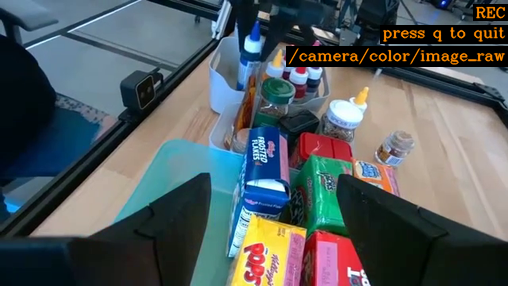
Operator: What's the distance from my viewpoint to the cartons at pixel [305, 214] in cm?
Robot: 22.3 centimetres
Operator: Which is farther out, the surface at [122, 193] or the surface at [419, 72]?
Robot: The surface at [419, 72]
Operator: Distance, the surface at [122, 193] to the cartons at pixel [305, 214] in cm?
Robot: 22.0 centimetres
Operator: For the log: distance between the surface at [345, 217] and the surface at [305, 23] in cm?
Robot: 29.4 centimetres
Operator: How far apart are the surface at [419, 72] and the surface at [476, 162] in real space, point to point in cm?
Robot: 31.9 centimetres
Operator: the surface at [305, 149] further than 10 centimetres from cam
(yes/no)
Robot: Yes
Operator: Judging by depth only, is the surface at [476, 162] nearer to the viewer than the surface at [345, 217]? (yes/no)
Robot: No
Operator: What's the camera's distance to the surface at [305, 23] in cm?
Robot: 32.9 centimetres
